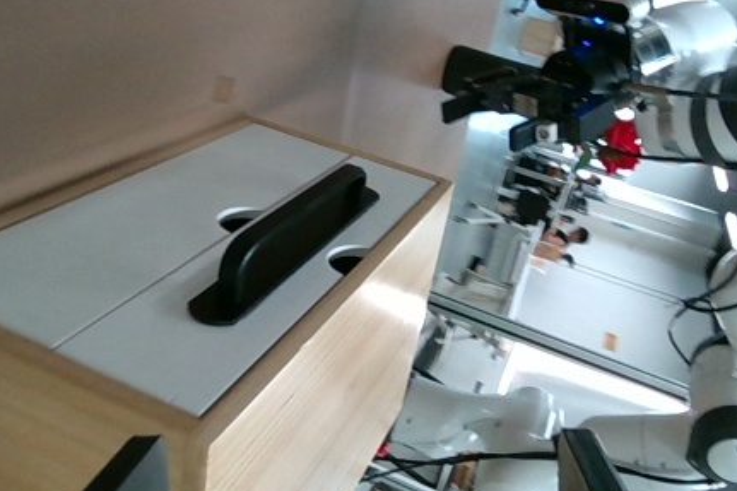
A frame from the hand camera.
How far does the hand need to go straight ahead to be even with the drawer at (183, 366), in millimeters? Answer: 140 mm forward.
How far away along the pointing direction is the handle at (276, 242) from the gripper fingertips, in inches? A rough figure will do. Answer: 8 in in the pointing direction.
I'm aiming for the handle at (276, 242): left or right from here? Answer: From what I can see, left.
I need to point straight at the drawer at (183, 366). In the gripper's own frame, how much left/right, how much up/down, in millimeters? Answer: Go 94 mm left and 31 mm down.
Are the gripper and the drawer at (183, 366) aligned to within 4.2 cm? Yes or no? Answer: no
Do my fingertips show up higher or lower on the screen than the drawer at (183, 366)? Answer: In the image, the fingertips appear lower than the drawer at (183, 366).
